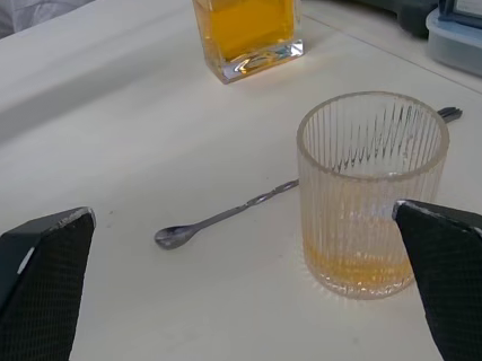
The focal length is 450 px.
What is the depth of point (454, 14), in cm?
37.5
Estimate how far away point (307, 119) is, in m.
0.225
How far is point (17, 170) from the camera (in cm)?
38.7
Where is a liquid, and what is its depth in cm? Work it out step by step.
Position in the image: (246, 16)
Edges: (200, 29), (294, 1)
Apparent size = sqrt((294 - 200)^2 + (29 - 1)^2) = 98 px
True size: about 9.0 cm
Depth = focal length * true size / apparent size = 450 * 9.0 / 98 = 41.3 cm
